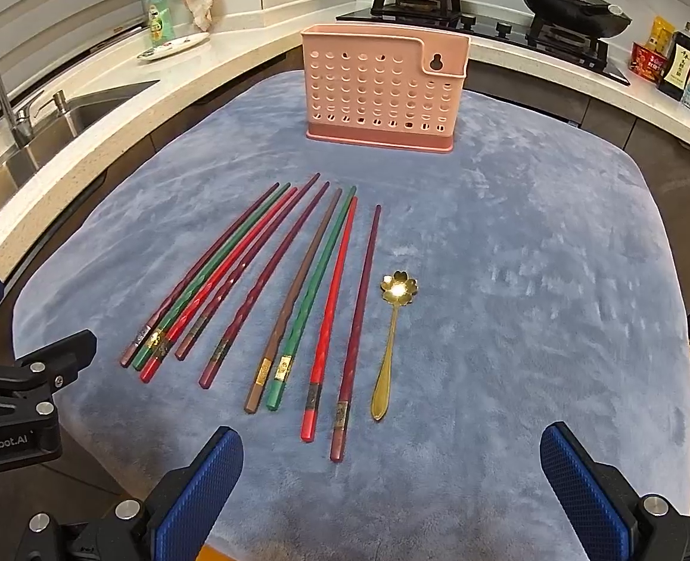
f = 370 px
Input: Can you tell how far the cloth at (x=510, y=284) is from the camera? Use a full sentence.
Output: The z-distance from the camera to the cloth at (x=510, y=284) is 296 mm.
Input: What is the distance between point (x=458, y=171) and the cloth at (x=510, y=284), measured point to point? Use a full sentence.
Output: distance from point (x=458, y=171) to the cloth at (x=510, y=284) is roughly 170 mm
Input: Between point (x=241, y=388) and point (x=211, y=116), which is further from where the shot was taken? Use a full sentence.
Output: Measured from the camera, the farther of point (x=211, y=116) and point (x=241, y=388) is point (x=211, y=116).
